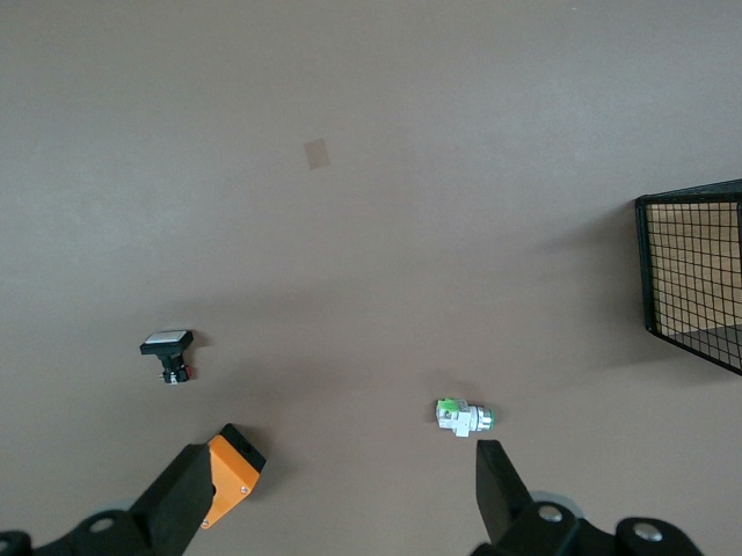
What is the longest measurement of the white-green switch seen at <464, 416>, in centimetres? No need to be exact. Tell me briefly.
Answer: End to end, the white-green switch seen at <464, 416> spans about 7 centimetres.
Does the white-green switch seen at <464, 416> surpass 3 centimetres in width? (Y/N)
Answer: Y
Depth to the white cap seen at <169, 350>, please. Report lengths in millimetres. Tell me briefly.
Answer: Looking through the camera, the white cap seen at <169, 350> is about 509 millimetres away.
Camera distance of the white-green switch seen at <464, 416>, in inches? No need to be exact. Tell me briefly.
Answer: Measured from the camera, the white-green switch seen at <464, 416> is 20 inches away.
